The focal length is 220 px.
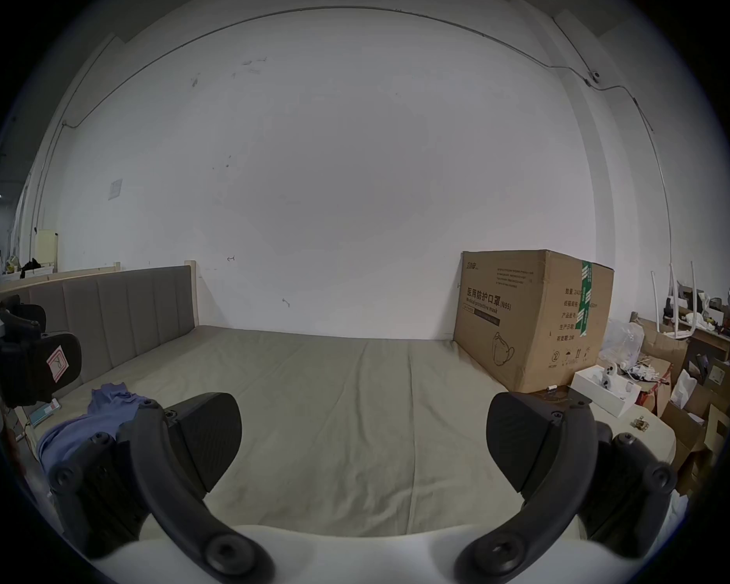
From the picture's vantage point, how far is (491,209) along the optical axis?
3.548 feet

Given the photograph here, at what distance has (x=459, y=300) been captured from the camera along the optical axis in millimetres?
1148

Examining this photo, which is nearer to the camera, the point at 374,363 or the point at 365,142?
the point at 374,363

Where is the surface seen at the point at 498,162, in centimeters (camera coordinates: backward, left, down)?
(-102.9, -80.5, -77.5)

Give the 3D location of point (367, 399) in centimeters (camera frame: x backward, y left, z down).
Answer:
(-60.3, -0.8, 31.7)

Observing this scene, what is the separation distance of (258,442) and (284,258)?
0.88 meters

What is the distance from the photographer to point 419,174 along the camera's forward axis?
104.3 centimetres

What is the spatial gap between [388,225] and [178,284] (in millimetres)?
1151

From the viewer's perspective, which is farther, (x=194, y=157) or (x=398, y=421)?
(x=194, y=157)

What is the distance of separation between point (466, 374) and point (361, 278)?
2.190 feet

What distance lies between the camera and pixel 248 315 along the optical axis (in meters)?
1.11

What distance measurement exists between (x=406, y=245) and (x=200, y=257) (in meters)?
1.17

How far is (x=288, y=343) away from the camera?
0.99 meters

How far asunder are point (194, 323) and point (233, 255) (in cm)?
47.1

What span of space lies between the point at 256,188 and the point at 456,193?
3.547ft

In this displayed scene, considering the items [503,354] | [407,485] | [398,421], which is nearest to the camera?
[407,485]

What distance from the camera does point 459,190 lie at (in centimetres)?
106.2

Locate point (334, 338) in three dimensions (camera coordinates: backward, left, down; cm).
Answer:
(-111.7, 15.7, 23.8)

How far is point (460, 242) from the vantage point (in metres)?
1.11

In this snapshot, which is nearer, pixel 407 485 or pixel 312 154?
pixel 407 485

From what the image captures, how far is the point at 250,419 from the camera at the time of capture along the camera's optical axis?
1.474 ft

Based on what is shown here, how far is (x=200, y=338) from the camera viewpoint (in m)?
0.89

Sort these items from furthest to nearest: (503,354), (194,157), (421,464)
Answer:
(194,157), (503,354), (421,464)
